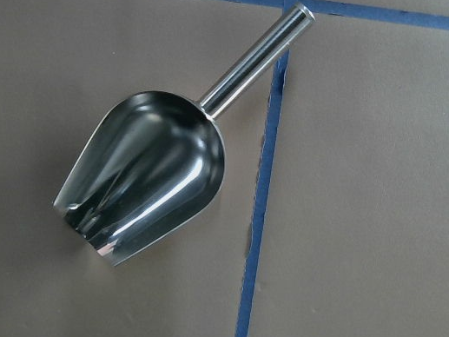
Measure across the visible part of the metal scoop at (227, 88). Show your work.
True span ~ 23.7 cm
Edge pixels: (82, 234), (306, 9)
Span in the image = sqrt((306 - 82)**2 + (234 - 9)**2) = 317 px
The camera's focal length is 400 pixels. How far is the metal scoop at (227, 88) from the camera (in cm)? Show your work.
Depth = focal length * true span / span in the image = 400 * 23.7 / 317 = 29.9 cm
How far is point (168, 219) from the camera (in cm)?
30.8
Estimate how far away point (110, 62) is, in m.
0.321
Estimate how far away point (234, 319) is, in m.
0.335
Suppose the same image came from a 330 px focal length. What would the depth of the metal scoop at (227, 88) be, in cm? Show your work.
Depth = focal length * true span / span in the image = 330 * 23.7 / 317 = 24.7 cm
